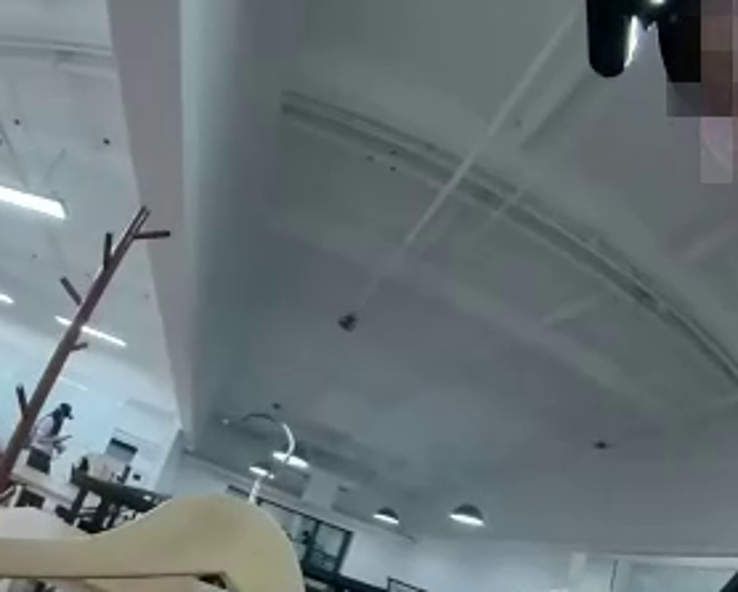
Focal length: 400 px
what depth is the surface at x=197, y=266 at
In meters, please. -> approx. 2.081 meters
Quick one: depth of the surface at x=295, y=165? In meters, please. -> approx. 2.873 meters
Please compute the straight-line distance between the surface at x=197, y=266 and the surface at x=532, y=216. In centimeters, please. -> approx. 208.5 centimeters
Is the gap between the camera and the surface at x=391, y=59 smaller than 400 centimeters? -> yep
